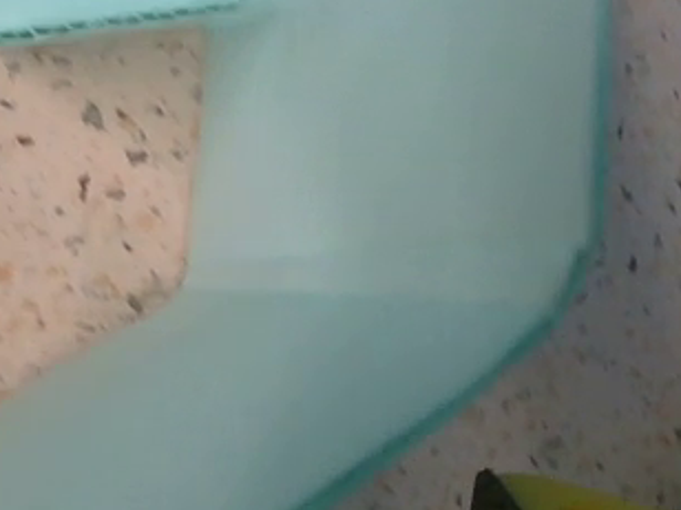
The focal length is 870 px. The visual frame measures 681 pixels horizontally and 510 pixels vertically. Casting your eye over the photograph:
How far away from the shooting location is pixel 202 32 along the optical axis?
14.7 centimetres

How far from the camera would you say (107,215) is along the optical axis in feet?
0.462

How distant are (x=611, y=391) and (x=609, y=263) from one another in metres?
0.025

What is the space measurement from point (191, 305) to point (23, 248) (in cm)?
3.0

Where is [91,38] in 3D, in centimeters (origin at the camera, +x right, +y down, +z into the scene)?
(-4.2, -3.6, 14.0)

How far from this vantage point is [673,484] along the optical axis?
17.6 centimetres

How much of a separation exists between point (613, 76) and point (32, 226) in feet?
0.377

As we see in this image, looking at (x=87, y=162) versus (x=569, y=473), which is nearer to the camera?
(x=87, y=162)

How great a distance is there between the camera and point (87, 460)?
0.287ft

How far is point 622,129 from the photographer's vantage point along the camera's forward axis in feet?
0.573

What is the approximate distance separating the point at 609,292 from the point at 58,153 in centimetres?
10.6

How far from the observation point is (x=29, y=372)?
0.136m

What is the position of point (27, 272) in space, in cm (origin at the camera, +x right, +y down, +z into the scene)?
(-5.0, 0.3, 13.6)

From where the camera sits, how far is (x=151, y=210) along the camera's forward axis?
0.470ft

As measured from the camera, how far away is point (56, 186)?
0.138m

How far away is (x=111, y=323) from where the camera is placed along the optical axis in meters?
0.141

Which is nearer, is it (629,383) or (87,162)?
(87,162)

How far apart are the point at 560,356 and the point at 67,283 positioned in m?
0.092

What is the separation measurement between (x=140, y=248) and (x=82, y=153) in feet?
0.060

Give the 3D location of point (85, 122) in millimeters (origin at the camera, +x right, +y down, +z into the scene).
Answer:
(-42, -22, 140)
